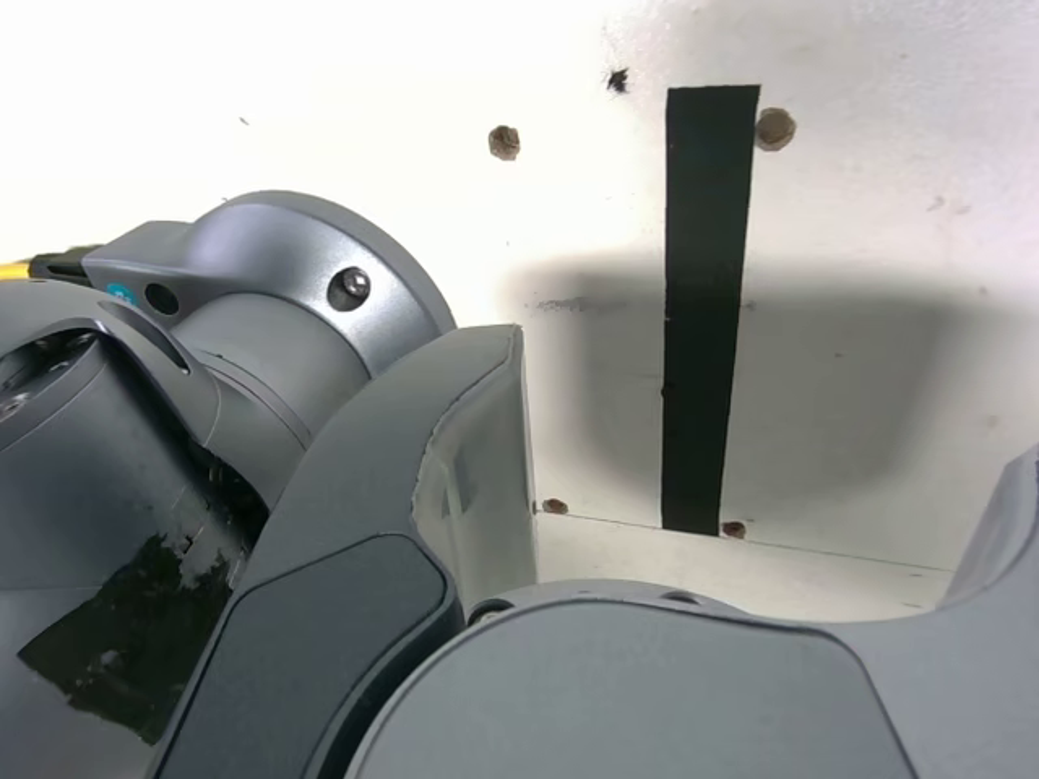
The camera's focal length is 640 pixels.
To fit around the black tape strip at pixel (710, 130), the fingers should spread 19 mm.
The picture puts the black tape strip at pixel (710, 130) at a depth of 147 mm.
